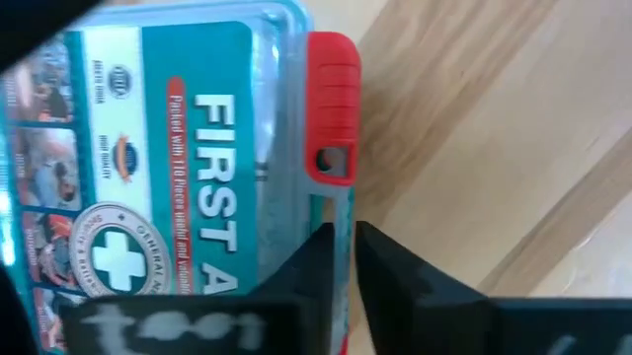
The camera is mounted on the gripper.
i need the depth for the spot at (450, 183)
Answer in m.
The spot at (450, 183) sits about 0.121 m away.
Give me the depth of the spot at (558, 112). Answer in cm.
Its depth is about 10.9 cm.
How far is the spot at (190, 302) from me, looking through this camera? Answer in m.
About 0.036 m.
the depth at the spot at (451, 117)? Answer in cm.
Its depth is about 11.7 cm.
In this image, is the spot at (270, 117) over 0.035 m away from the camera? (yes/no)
Yes.
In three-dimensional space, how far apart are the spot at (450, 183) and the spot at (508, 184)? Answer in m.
Estimated: 0.020 m.
